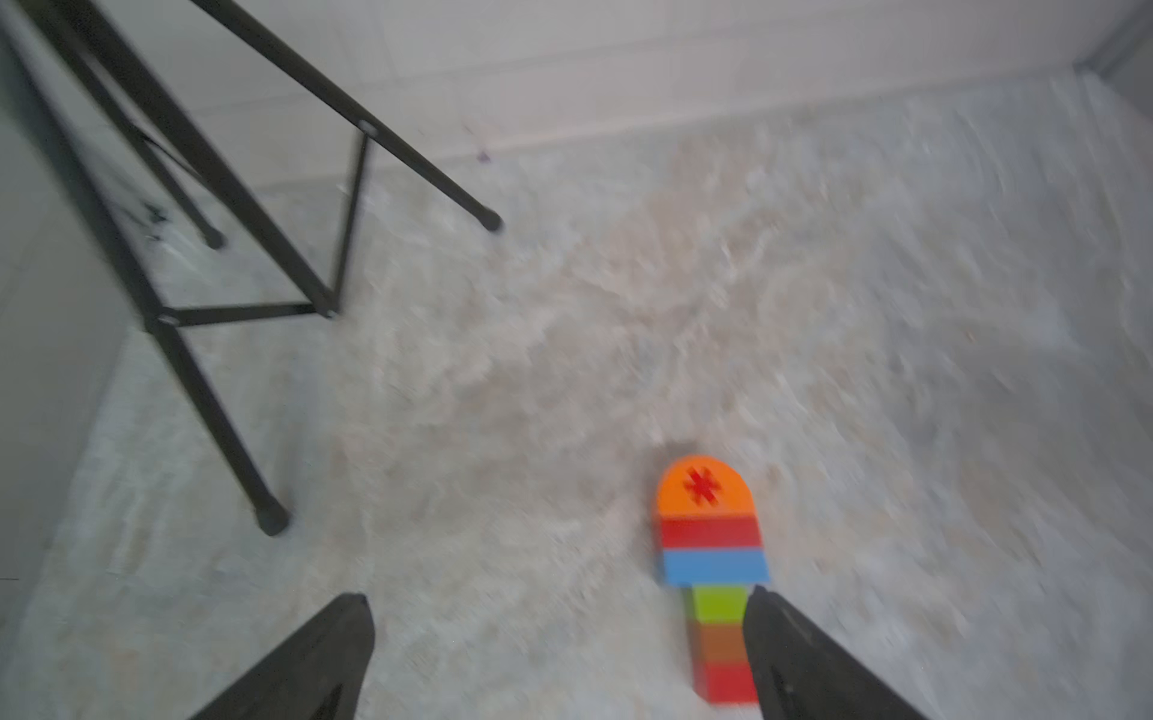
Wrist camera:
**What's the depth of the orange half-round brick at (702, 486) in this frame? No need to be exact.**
28 centimetres.

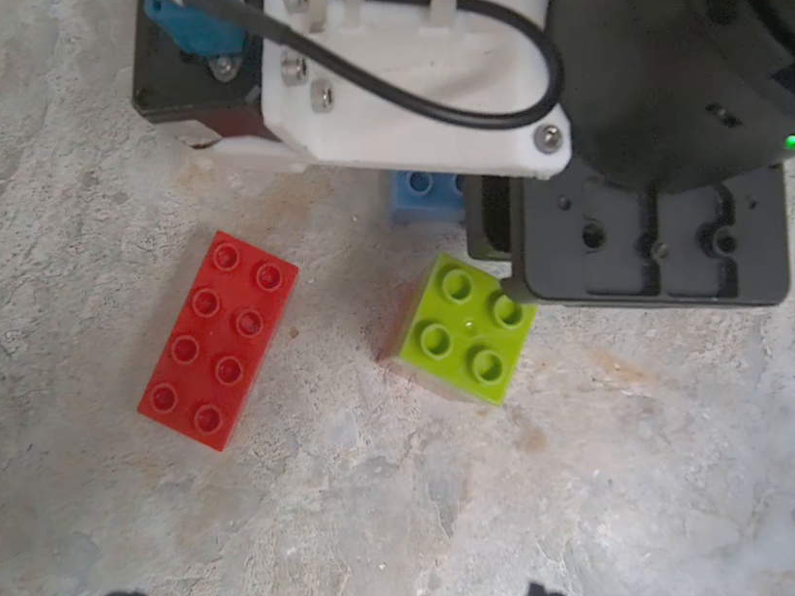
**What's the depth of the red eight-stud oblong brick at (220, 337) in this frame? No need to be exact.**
22 centimetres.

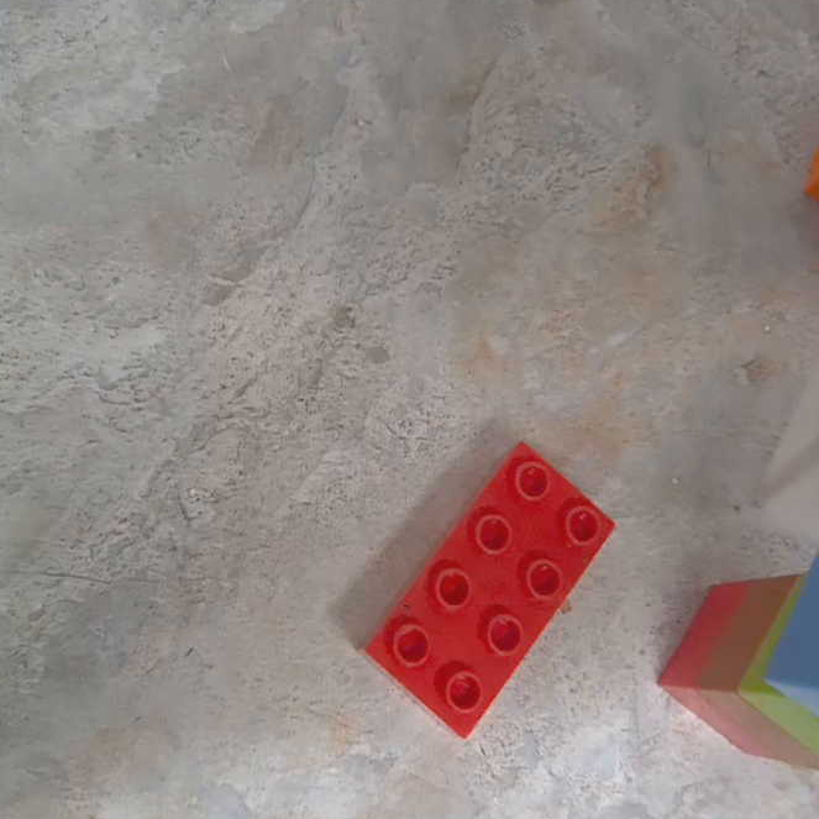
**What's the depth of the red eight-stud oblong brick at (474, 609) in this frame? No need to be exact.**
20 centimetres.

